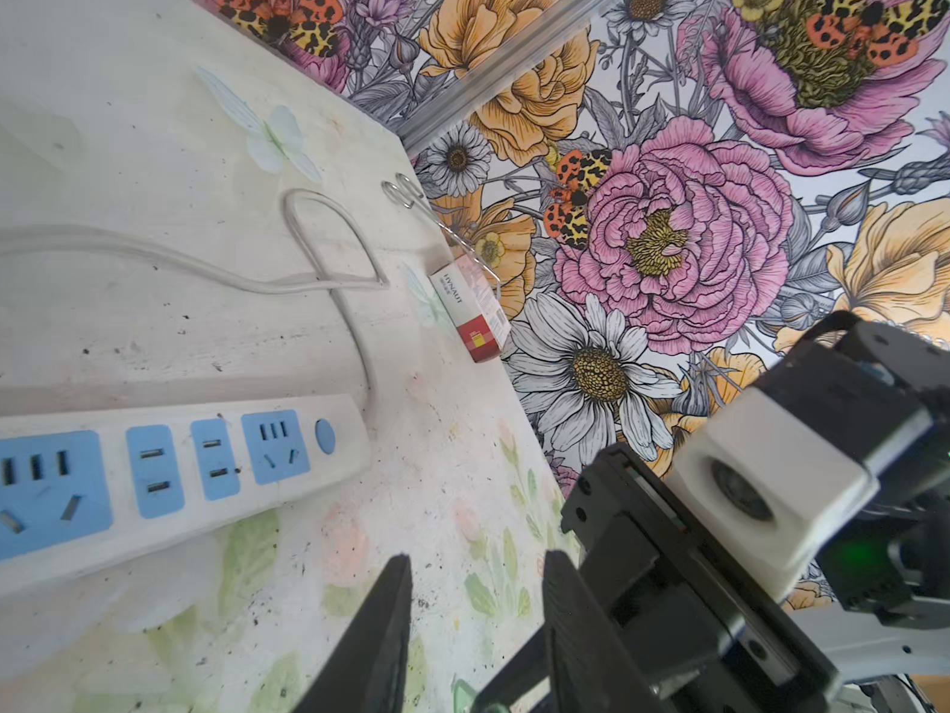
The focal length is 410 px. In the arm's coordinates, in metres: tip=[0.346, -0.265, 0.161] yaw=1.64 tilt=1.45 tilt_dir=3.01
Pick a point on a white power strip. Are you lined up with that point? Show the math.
White power strip: at (135, 474)
Going straight down, the gripper lands at: (110, 681)
Gap right in the picture ≈ -0.040 m (as if seen from straight overhead; perspective puts the point's pixel right of the landing spot)
Gap up in the picture ≈ 0.051 m
Picture right, in the arm's axes = (cos(yaw), sin(yaw)) = (cos(1.64), sin(1.64)) = (-0.069, 0.998)
Picture up, in the arm's axes = (-sin(yaw), cos(yaw)) = (-0.998, -0.069)
Move = gap right · picture right + gap up · picture up = -0.040 · (-0.069, 0.998) + 0.051 · (-0.998, -0.069) = (-0.048, -0.043) m
Target = tip + move = (0.346, -0.265) + (-0.048, -0.043) = (0.298, -0.308) m
Distance to move = √((-0.048)² + (-0.043)²) = 0.064 m
Lined up (within 0.02 m)? 0.064 ≥ 0.02, so no
